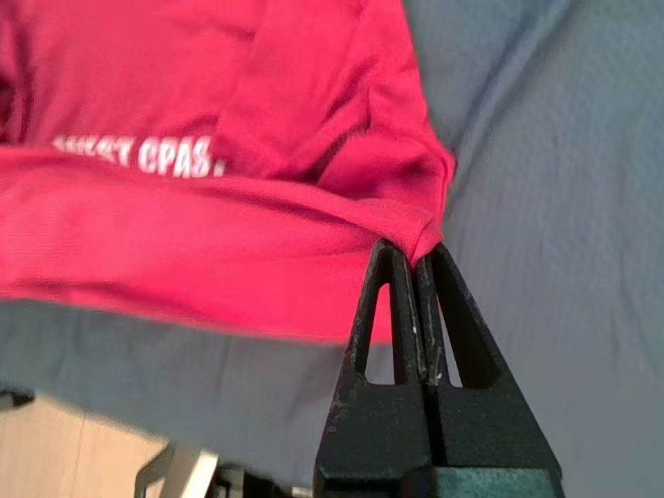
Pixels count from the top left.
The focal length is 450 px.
The spot at pixel (358,59) sits 25.4 centimetres from the camera.
Between the spot at pixel (214,229) and the spot at pixel (324,76), the distance is 11.3 centimetres.
Depth-wise, the spot at pixel (634,323) exceeds the spot at pixel (214,229) by 4.0 centimetres.
The spot at pixel (555,163) appears at a camera distance of 27.2 centimetres.
The range from the camera to the spot at pixel (1,105) is 30.3 centimetres.
The camera sees the spot at pixel (324,76) at a depth of 26.2 centimetres.
